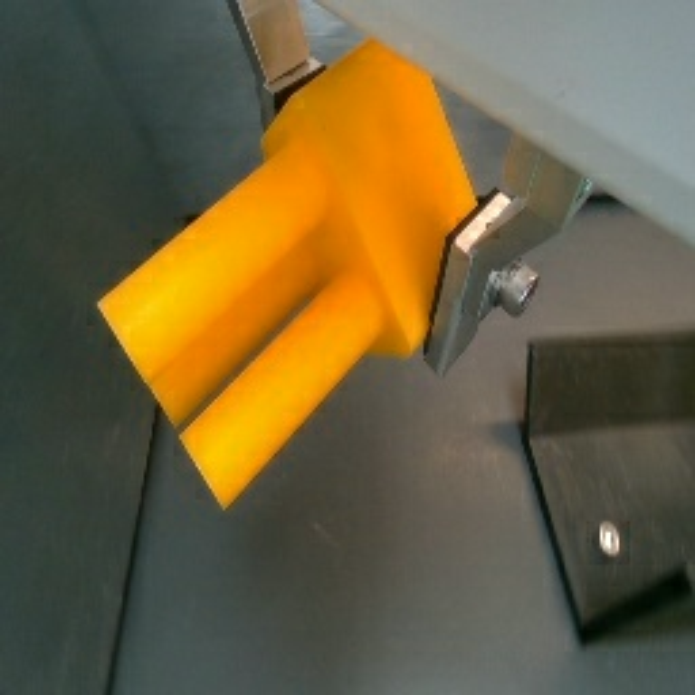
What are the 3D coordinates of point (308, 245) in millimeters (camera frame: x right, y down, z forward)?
(-9, -23, 124)

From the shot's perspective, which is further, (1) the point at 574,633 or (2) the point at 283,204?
(1) the point at 574,633

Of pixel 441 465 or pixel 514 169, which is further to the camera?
pixel 441 465

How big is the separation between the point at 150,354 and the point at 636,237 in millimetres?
352

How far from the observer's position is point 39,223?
0.212 meters

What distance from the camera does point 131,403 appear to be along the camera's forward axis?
0.223 meters

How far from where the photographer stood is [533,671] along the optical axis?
0.186 m

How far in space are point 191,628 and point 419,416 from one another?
14.1 centimetres

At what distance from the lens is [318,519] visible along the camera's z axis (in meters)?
0.216

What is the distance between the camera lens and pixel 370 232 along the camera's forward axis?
0.113m

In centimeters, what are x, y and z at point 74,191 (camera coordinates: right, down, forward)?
(-14.8, -6.6, 23.5)

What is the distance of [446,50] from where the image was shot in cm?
6.4

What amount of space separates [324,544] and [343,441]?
0.044 metres

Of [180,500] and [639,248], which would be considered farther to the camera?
[639,248]

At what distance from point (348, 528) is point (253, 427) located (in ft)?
0.412

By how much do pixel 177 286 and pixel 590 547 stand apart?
8.25 inches

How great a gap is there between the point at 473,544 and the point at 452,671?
4.6 centimetres

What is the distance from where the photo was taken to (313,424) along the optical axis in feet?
0.789

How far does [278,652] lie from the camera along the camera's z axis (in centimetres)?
18.8

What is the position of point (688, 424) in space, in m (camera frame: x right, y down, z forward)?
(0.196, 0.032, 0.236)

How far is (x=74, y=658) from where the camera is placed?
168 millimetres

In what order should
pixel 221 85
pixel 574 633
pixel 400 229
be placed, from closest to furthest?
pixel 400 229 < pixel 574 633 < pixel 221 85

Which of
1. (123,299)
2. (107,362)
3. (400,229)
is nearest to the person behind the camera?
(123,299)
